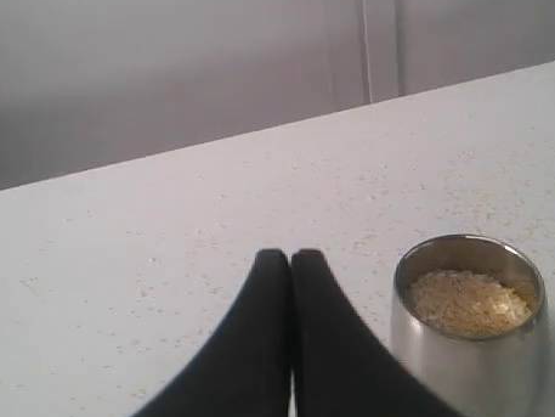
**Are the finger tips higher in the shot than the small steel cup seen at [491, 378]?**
Yes

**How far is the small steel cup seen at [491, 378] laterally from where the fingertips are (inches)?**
3.5 in right

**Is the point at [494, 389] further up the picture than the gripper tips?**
No

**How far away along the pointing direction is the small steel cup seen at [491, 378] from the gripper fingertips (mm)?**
Approximately 104 mm

